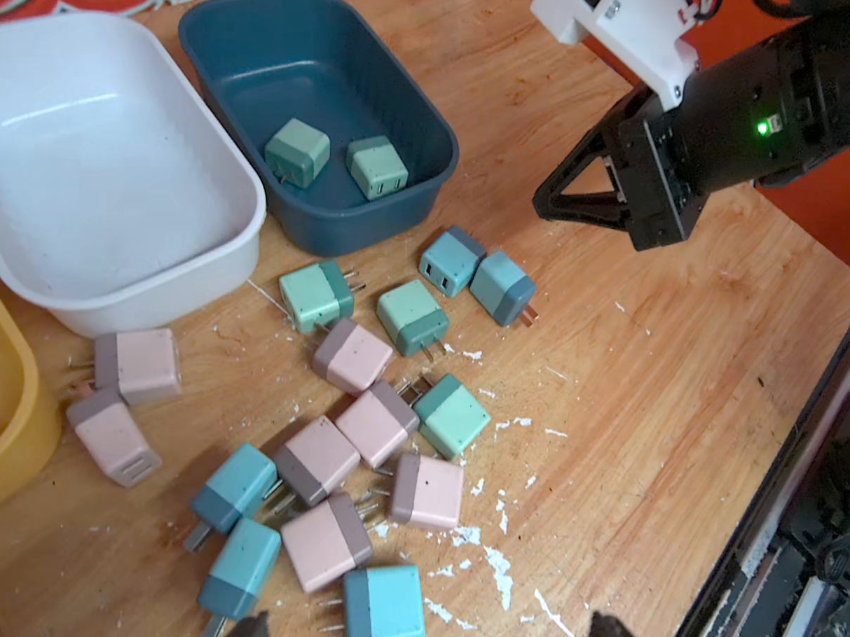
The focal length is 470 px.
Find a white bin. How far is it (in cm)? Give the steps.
Location: (104, 182)
Edges: (21, 21), (176, 318)
Size in the image = sqrt((176 - 21)**2 + (318 - 21)**2) = 335 px
Actual size ~ 25.0 cm
Depth = focal length * actual size / size in the image = 470 * 25.0 / 335 = 35.1 cm
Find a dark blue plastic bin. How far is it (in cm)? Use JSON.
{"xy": [286, 54], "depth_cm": 47.1}
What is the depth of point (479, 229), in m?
0.450
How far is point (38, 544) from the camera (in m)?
0.272
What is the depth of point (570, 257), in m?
0.460
